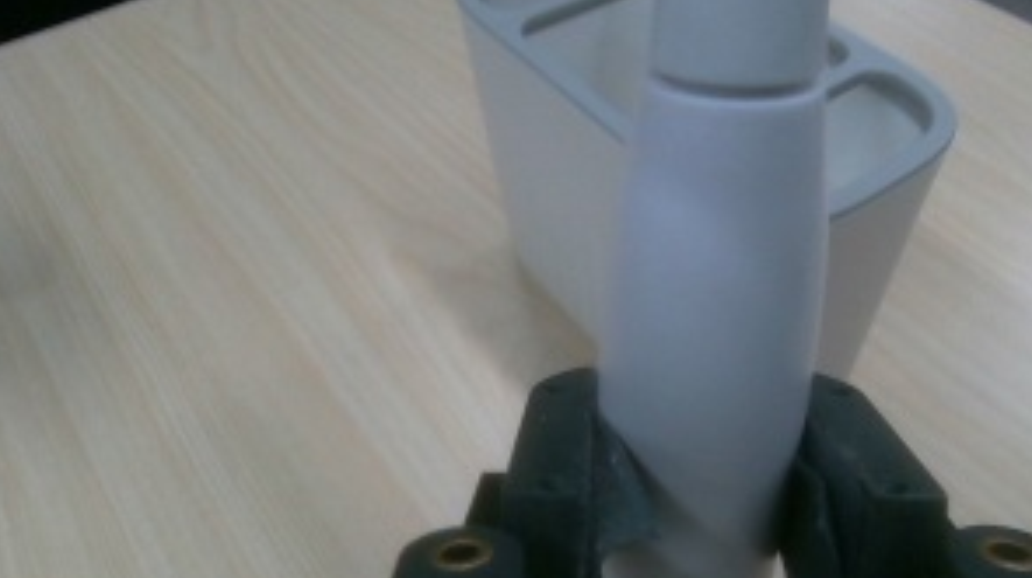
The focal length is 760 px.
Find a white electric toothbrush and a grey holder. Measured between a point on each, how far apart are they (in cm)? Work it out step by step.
White electric toothbrush: pixel (718, 327), depth: about 7.8 cm
Grey holder: pixel (578, 152), depth: about 20.5 cm
Offset across the image: about 5.9 cm
Depth offset = 20.5 - 7.8 = 12.7 cm
Total distance = sqrt(offset across the image^2 + depth offset^2) = sqrt(5.9^2 + 12.7^2) = 14.0 cm
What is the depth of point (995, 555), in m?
0.070
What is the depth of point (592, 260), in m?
0.241
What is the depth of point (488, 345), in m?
0.290
